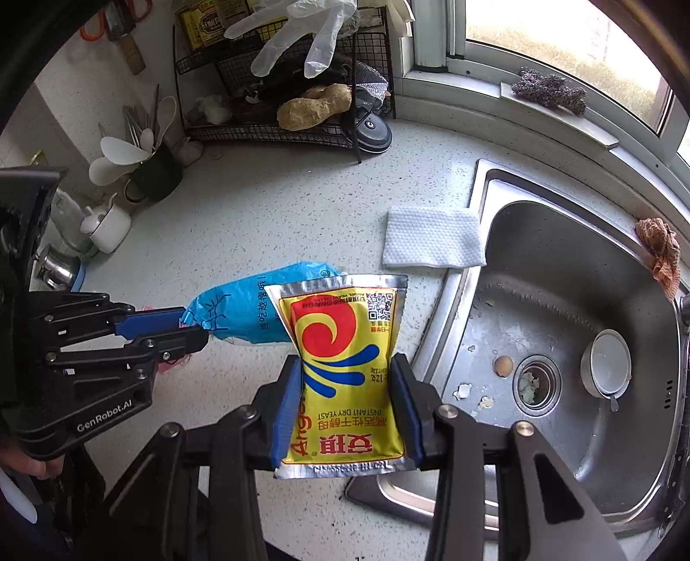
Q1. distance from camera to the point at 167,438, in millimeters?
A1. The depth is 58 mm.

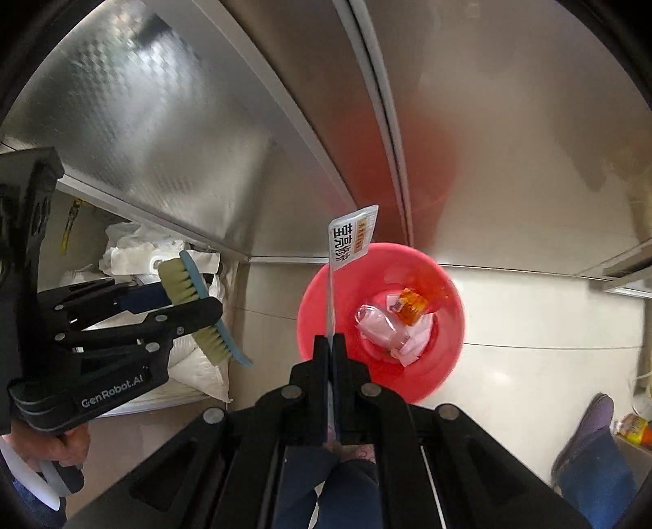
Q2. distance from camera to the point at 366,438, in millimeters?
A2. The depth is 61 mm.

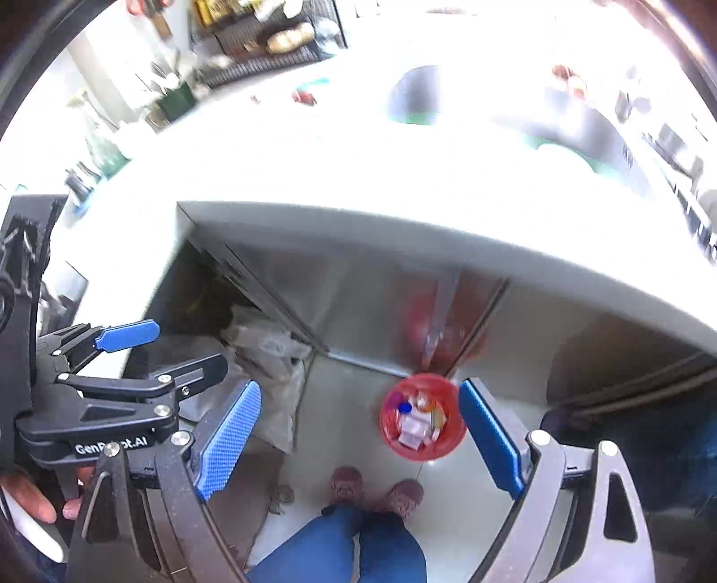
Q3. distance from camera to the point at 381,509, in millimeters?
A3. The depth is 686 mm.

